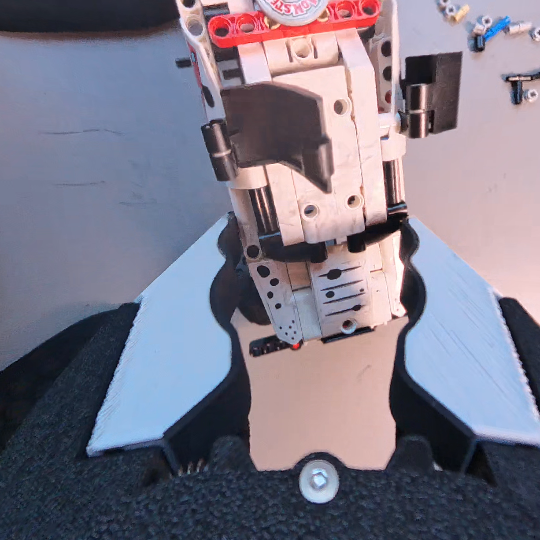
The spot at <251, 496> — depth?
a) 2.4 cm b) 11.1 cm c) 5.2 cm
c) 5.2 cm
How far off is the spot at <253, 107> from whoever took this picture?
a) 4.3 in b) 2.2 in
a) 4.3 in
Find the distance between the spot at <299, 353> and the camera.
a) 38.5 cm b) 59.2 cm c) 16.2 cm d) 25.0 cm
d) 25.0 cm
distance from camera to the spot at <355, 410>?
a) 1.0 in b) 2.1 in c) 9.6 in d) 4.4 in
c) 9.6 in
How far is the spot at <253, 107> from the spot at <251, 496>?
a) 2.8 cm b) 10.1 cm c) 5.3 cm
b) 10.1 cm
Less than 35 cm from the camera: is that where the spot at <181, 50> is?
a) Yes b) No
a) Yes
